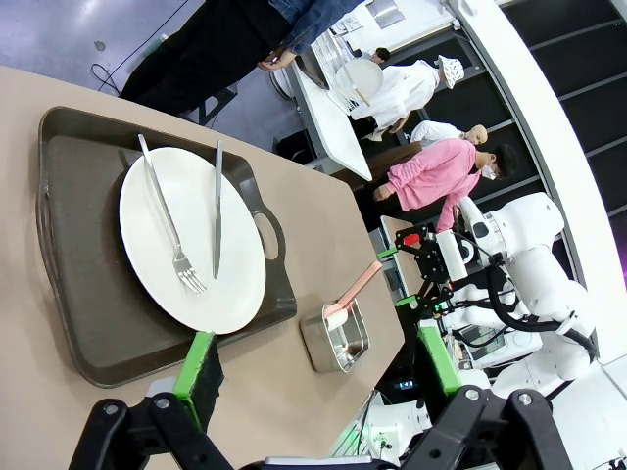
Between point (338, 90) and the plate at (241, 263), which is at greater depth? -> point (338, 90)
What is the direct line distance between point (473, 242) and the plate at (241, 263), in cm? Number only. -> 36.4
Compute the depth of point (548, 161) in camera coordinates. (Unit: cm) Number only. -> 369.9
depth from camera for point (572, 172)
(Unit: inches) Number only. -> 140.2
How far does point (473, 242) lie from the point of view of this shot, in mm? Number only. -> 533
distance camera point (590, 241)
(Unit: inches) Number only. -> 137.5
